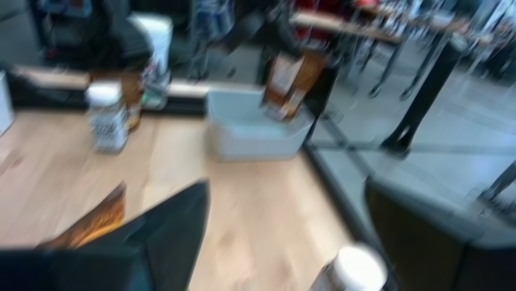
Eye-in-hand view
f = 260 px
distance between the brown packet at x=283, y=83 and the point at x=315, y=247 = 0.26 metres
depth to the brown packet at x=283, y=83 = 0.44 metres
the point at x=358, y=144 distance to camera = 2.38 metres
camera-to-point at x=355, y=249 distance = 0.25 metres
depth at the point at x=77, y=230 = 0.20 metres
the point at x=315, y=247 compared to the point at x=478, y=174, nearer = the point at x=315, y=247
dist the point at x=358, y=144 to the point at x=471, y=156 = 1.26 metres
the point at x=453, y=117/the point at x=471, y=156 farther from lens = the point at x=453, y=117
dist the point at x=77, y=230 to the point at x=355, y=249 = 0.24 metres
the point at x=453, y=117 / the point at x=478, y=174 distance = 1.42 metres
